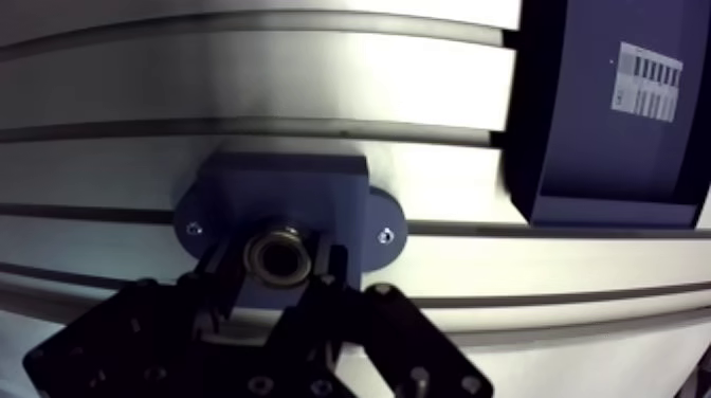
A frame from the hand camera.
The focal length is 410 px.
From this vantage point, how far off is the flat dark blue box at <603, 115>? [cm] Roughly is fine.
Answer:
17
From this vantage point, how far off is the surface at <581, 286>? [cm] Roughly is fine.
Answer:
23
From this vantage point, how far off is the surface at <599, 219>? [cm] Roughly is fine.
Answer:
18
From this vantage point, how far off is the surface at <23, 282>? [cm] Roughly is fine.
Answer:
22
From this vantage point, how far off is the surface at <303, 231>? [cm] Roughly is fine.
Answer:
18
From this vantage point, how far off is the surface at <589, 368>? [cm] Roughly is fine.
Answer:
25
